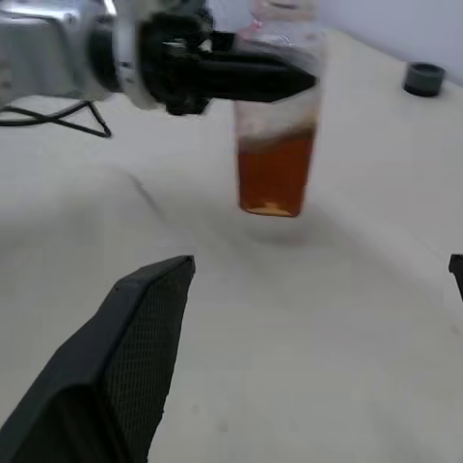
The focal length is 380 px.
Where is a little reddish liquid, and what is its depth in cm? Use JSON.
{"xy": [282, 159], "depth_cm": 27.7}
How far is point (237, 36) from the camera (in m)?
0.24
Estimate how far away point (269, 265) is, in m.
0.31
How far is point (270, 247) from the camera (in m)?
0.33
